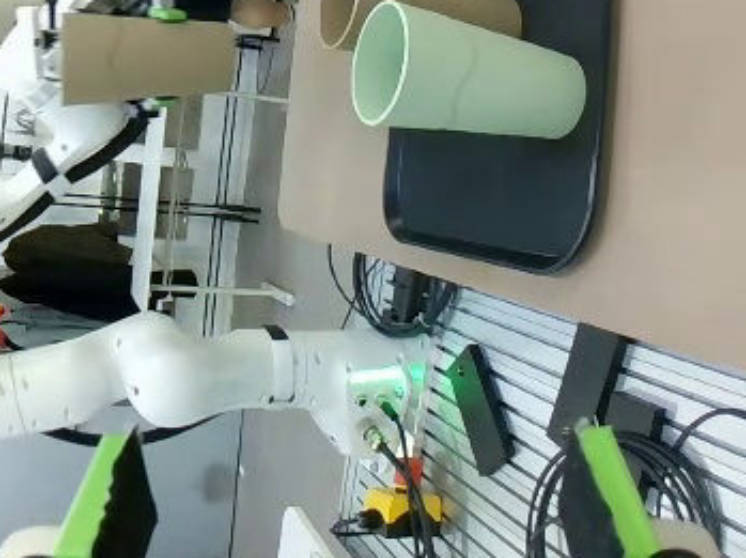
lens-to-mint cup at pixel (430,69) distance	0.481 m
the mint cup at pixel (430,69) aperture needed	0.073 m
the mint cup at pixel (430,69) size along longest axis	0.173 m
depth of the black rounded-square tray	0.626 m
